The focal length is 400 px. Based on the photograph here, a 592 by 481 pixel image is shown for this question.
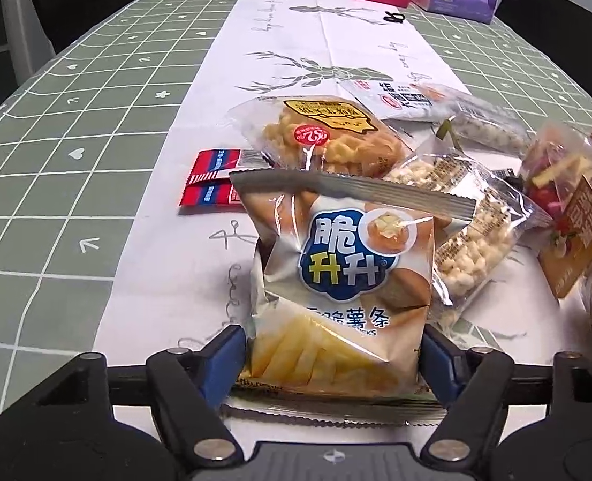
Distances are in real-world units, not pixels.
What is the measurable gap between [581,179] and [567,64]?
2.115 feet

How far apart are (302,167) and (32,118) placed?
287 millimetres

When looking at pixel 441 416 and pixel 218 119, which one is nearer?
pixel 441 416

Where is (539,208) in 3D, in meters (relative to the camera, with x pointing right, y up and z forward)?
(0.136, 0.018, 0.194)

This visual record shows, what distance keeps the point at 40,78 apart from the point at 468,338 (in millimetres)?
494

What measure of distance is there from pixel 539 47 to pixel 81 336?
2.980 ft

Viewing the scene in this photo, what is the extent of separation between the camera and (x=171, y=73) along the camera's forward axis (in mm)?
372

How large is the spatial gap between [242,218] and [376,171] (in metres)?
0.082

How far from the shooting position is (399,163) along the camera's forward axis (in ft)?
0.705

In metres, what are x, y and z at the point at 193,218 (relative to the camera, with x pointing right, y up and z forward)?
(-0.060, 0.013, 0.229)

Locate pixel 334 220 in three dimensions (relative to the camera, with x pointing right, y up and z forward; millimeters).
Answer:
(14, 7, 147)

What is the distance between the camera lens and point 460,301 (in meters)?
0.178

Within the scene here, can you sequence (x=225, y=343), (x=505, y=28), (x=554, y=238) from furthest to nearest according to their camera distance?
(x=505, y=28)
(x=554, y=238)
(x=225, y=343)

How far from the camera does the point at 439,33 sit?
551 millimetres

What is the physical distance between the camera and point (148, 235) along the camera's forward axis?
0.217 meters

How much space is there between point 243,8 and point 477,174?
53.1cm

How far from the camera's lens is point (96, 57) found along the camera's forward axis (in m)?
0.411

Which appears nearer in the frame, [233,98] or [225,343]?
[225,343]

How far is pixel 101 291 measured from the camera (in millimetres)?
189

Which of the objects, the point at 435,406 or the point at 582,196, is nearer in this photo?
the point at 435,406

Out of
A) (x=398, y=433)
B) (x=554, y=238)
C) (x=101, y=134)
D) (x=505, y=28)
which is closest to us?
(x=398, y=433)

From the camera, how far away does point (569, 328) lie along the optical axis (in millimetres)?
185

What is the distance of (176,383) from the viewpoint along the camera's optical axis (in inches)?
3.36
